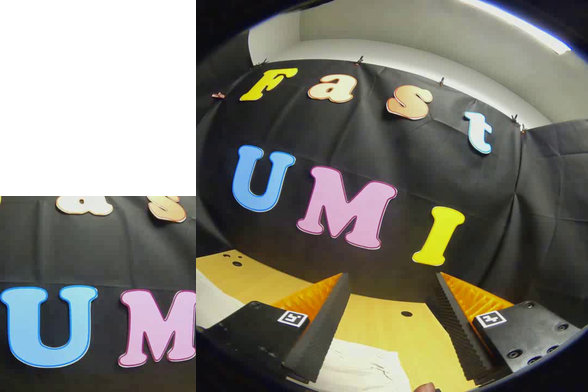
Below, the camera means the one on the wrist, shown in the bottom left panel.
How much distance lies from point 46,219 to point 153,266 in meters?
0.404

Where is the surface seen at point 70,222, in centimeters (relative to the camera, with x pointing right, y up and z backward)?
(-7.4, 27.1, -63.1)

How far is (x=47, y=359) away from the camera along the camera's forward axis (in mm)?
586

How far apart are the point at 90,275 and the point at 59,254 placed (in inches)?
4.86

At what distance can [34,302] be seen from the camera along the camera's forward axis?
23.13 inches

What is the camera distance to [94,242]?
0.642 metres

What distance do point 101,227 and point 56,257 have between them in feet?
0.655

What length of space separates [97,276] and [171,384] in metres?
0.539

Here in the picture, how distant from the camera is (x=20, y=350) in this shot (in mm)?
570

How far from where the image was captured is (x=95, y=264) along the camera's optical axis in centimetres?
63.6

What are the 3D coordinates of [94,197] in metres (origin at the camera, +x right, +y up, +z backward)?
(0.017, 0.400, -0.662)

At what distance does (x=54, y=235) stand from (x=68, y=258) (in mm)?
98

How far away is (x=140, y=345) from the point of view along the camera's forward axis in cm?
65.6

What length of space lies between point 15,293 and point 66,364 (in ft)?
1.022

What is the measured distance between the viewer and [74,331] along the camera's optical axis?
60.9cm

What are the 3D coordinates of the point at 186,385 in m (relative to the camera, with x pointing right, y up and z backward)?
(0.399, -0.381, -0.674)

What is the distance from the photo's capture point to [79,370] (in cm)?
62.5

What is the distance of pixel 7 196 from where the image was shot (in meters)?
0.610
